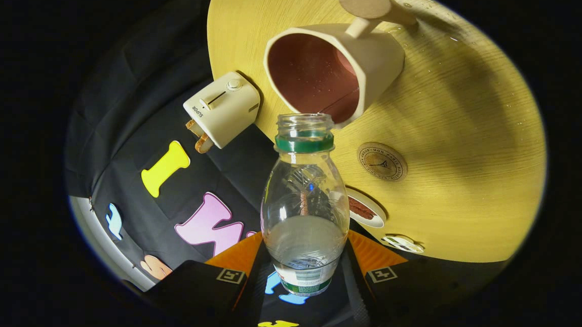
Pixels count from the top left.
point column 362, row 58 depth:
6 cm
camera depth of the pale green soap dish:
Pale green soap dish not found
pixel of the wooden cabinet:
No wooden cabinet visible
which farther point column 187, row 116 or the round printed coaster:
Point column 187, row 116
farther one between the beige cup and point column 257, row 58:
Point column 257, row 58
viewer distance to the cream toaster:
33 cm
